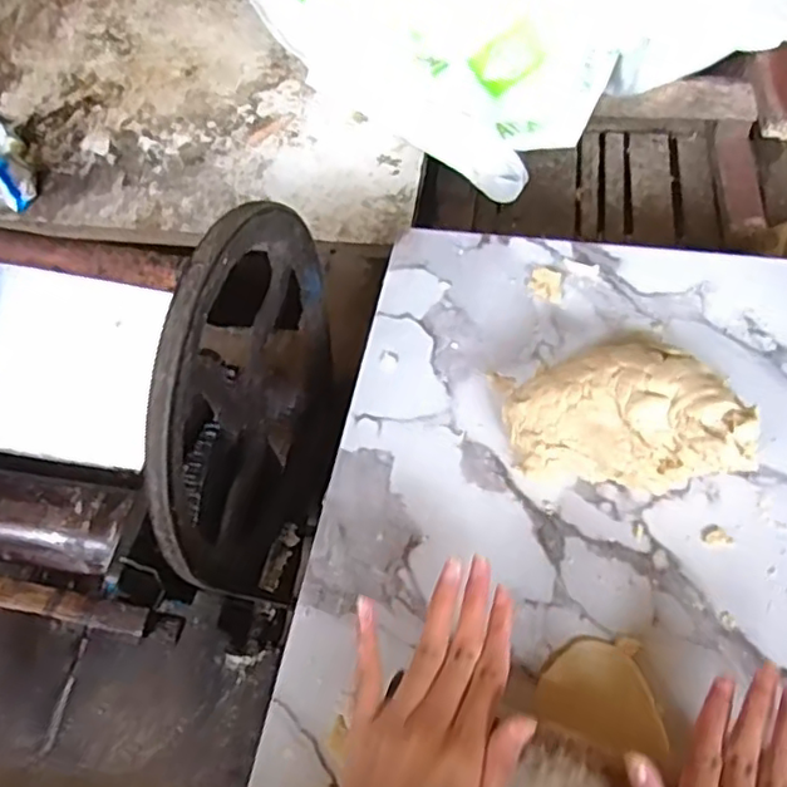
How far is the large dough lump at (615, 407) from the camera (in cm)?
44.8
